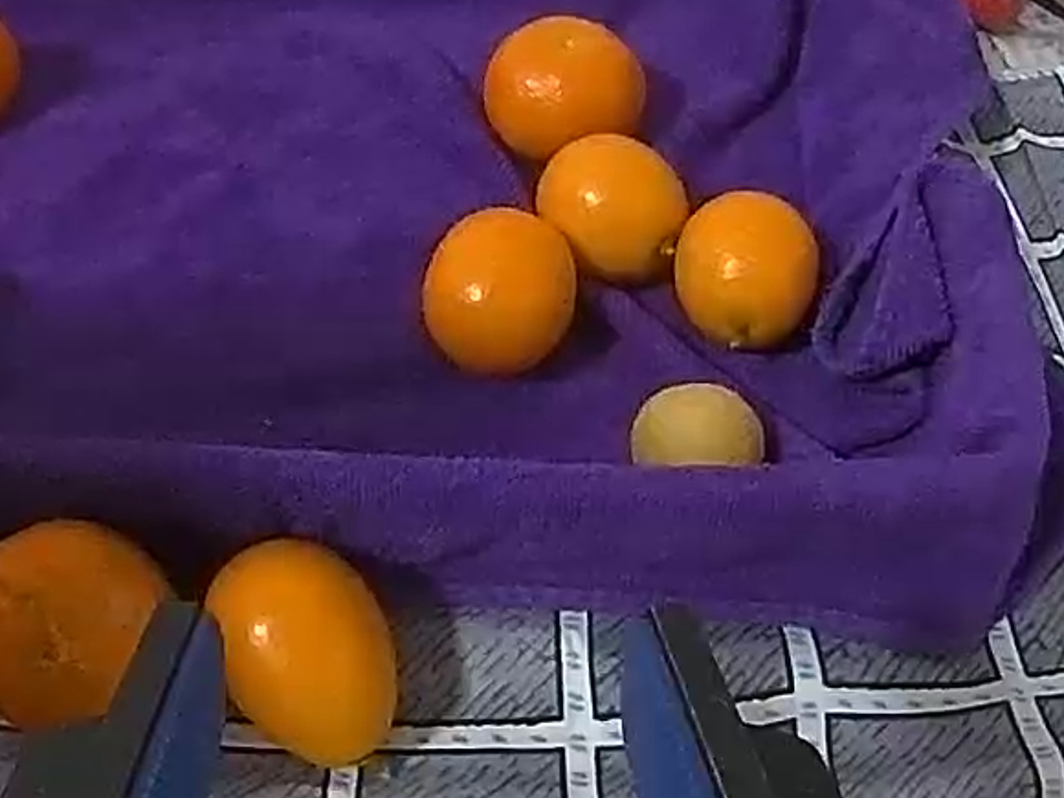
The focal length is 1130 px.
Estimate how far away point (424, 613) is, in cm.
21.2
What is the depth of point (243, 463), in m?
0.20
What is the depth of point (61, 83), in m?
0.33
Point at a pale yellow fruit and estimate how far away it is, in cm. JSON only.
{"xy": [698, 426], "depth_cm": 20.7}
